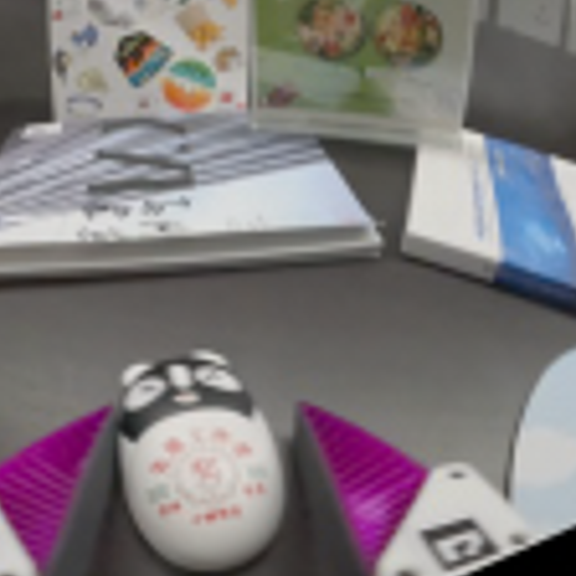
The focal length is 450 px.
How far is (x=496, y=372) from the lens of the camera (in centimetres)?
24.4

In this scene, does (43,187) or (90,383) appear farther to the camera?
(43,187)

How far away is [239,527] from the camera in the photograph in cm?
12.1

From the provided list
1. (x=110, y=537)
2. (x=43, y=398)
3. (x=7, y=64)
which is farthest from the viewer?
(x=7, y=64)

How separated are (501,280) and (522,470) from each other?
0.474 ft

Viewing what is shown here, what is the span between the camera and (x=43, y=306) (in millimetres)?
242

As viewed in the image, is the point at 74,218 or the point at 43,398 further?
the point at 74,218

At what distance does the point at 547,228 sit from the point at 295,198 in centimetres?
21.3

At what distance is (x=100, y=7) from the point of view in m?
0.367

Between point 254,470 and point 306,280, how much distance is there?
168mm

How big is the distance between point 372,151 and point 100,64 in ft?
0.973

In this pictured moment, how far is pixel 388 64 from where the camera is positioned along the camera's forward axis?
37.1 centimetres

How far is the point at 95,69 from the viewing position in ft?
1.304

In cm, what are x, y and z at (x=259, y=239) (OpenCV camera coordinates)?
(-1.7, -3.0, 28.1)

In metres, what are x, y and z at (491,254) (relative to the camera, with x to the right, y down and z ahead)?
(0.143, -0.019, 0.290)

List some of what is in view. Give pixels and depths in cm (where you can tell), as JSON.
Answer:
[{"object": "white-and-blue book", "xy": [552, 223], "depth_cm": 33.0}, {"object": "smaller card", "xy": [141, 48], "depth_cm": 39.7}, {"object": "mouse", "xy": [192, 480]}]

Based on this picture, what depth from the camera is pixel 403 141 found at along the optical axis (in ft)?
1.341

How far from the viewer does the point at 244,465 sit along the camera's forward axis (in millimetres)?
130
